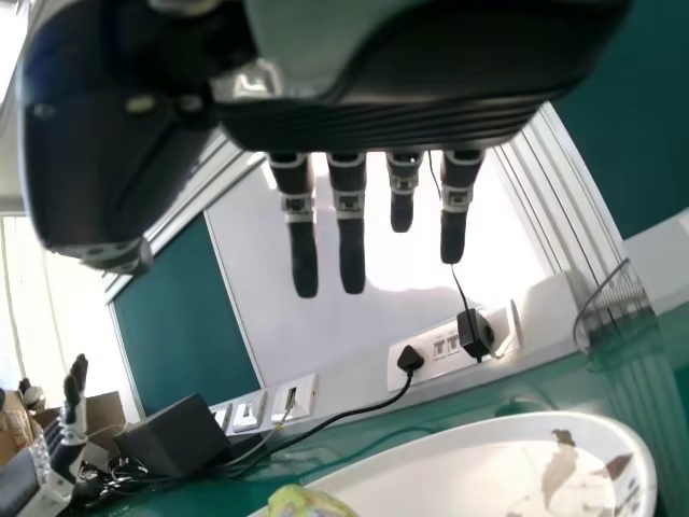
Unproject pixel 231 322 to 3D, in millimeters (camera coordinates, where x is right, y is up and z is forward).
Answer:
(-316, -149, 906)

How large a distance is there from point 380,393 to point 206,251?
22.54 inches

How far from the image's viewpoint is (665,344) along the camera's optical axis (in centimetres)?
33.8

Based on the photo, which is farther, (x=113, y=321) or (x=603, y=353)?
(x=113, y=321)

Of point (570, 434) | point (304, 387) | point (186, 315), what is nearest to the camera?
point (570, 434)

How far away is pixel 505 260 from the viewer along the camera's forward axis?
610 millimetres

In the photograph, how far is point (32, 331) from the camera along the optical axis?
1.525 m

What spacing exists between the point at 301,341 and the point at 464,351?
14.58 inches

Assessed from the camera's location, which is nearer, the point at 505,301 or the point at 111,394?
the point at 505,301

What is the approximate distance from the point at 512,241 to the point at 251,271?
555 mm

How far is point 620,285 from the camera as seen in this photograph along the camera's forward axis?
0.507m

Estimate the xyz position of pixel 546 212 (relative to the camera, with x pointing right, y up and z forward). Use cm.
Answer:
(26.9, 6.9, 57.7)

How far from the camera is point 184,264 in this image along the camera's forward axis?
3.247 feet

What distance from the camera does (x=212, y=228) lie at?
3.052 ft

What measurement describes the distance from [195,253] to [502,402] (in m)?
0.806

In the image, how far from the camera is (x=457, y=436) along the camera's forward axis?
316 millimetres

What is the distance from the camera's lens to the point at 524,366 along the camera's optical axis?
504 mm

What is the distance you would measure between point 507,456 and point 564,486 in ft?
0.248

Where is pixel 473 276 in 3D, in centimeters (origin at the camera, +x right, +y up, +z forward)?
(16.9, -2.8, 63.5)

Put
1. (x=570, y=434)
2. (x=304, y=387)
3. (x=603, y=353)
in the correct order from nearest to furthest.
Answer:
(x=570, y=434), (x=603, y=353), (x=304, y=387)

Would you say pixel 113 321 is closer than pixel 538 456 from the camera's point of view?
No

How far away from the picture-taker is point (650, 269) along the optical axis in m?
0.446

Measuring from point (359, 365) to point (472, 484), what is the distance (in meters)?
0.475
